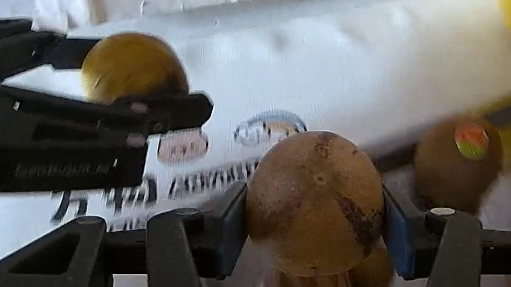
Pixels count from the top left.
From this view, does the round brown-mottled fruit at (314, 196) appear narrower than 6 centimeters? Answer yes or no.
yes
Answer right or left: where is the round brown fruit at (458, 160) relative to the round brown-mottled fruit at (314, 196) in the photo?
right
With respect to the round brown-mottled fruit at (314, 196), where is the round brown fruit at (458, 160) in depth from the camera: farther or closer?
farther
